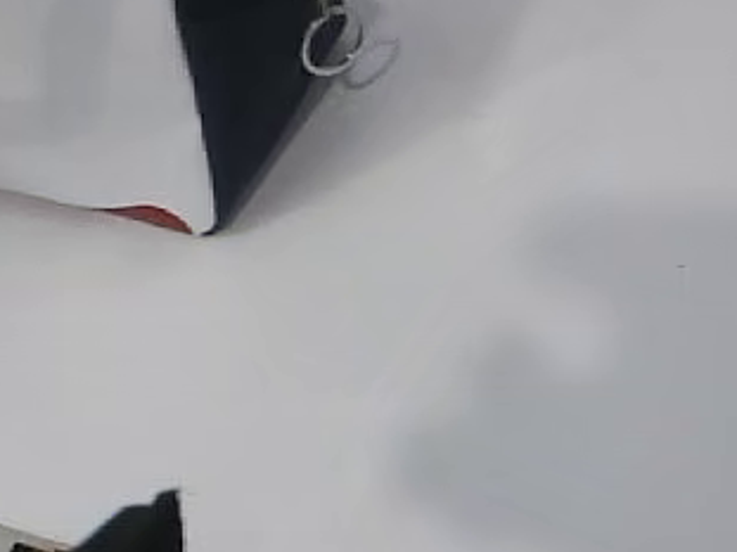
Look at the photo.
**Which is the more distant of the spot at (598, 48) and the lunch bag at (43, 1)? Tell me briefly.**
Farther: the spot at (598, 48)

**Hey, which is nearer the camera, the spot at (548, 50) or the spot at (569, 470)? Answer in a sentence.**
I'd say the spot at (569, 470).

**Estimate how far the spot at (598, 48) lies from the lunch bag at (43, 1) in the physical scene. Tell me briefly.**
About 23.8 cm apart.

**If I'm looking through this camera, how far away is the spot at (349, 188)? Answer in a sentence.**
I'd estimate 49.8 cm.

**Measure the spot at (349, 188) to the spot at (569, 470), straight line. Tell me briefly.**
Estimated: 16.0 cm.

